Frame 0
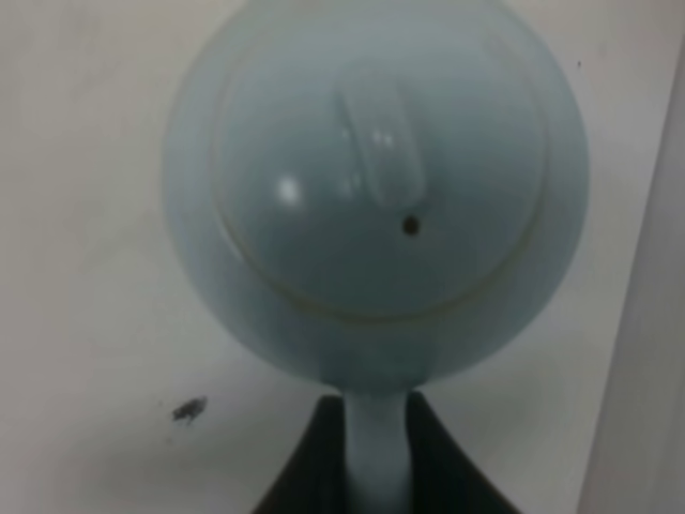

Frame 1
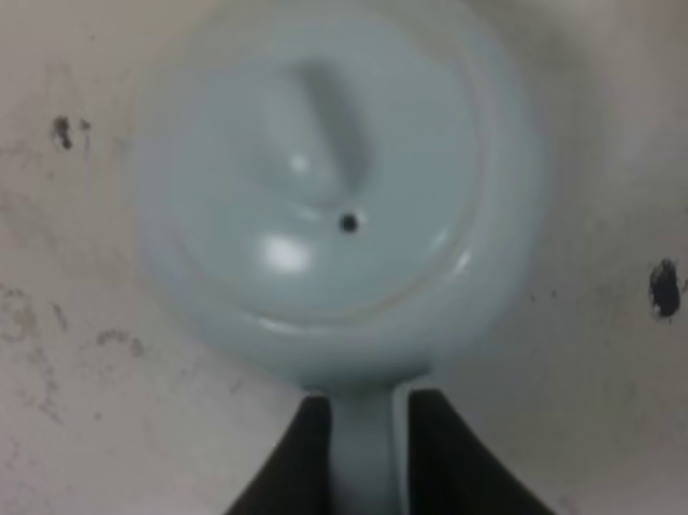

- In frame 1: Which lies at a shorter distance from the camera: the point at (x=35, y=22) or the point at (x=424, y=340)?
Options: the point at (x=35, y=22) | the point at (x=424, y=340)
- the point at (x=424, y=340)
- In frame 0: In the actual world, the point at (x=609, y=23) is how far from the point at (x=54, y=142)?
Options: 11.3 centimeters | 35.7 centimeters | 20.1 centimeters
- 20.1 centimeters
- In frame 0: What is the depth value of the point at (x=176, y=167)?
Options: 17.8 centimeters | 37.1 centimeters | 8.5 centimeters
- 17.8 centimeters
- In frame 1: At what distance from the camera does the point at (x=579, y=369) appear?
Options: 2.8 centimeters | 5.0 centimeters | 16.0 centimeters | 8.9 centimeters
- 16.0 centimeters
